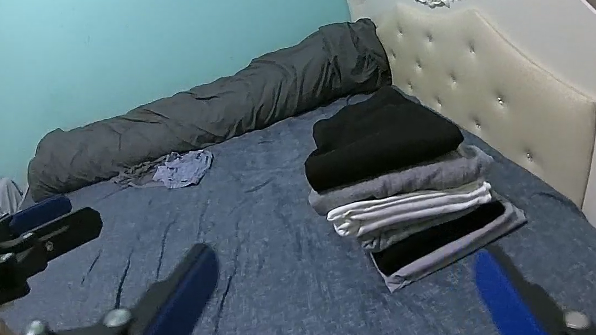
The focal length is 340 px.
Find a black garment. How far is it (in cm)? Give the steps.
Position in the image: (376, 136)
Edge pixels: (314, 151), (438, 114)
Span in pixels = √((438 - 314)² + (151 - 114)²) = 129 px
Actual span ≈ 20.5 cm
Distance = focal length × actual span / span in pixels = 340 × 20.5 / 129 = 54.0 cm
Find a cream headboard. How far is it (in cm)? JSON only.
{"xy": [486, 32], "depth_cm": 64.4}
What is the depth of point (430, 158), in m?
0.477
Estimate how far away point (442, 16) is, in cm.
78.2
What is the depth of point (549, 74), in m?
0.517
